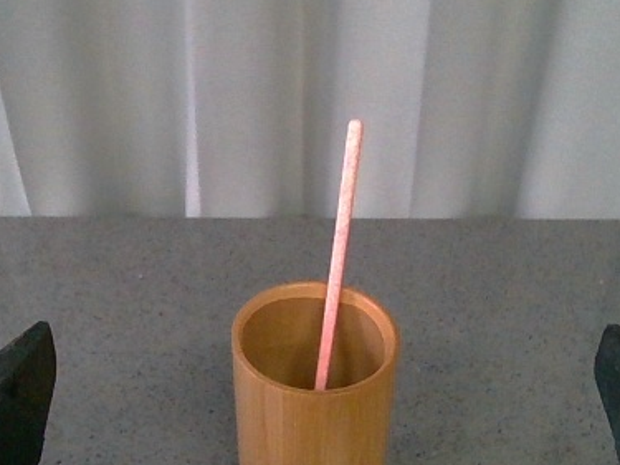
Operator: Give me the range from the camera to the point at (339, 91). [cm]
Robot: 61.3cm
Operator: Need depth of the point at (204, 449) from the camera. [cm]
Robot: 42.9cm
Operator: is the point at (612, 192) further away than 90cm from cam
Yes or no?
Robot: no
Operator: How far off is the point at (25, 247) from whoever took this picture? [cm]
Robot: 60.7cm
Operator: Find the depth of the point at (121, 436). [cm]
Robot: 43.5cm
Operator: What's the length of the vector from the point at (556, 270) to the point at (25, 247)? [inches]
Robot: 19.3in
